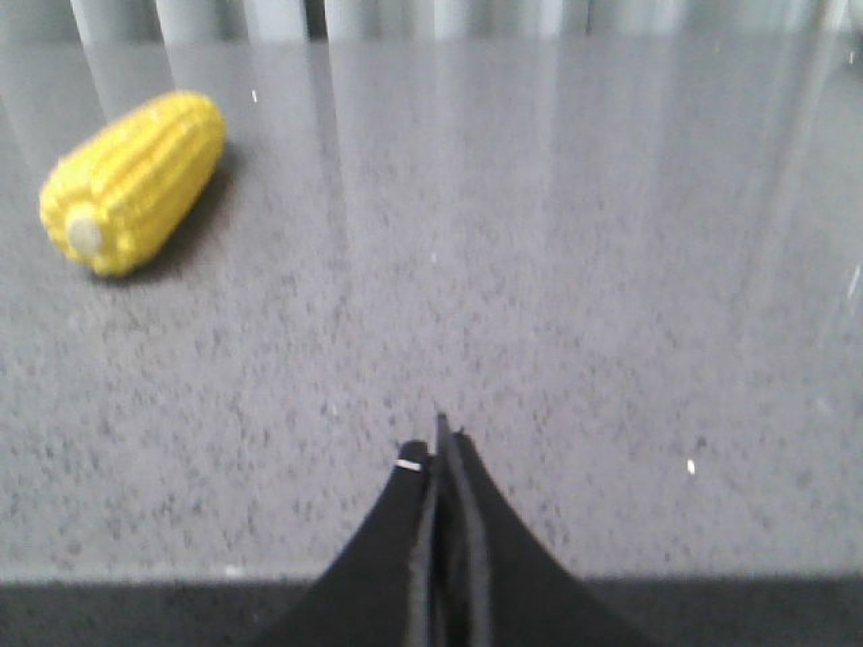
How far does the TCP still need to travel forward to reach the level of the corn @ [117, 194]? Give it in millimetres.

172 millimeters

Before grasping, in my camera's picture, do I need to go up or down to point straight at the corn @ [117, 194]?

up

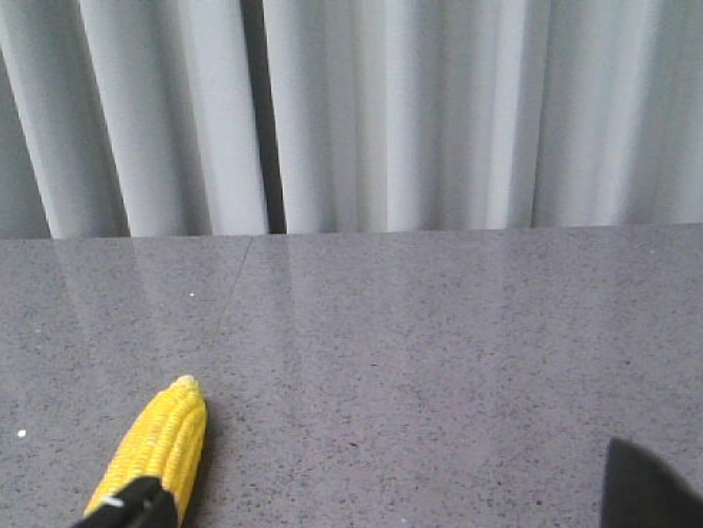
How far does the TCP still need to travel forward to reach the level of the corn @ [162, 445]? Give it in millimetres.

260 millimeters

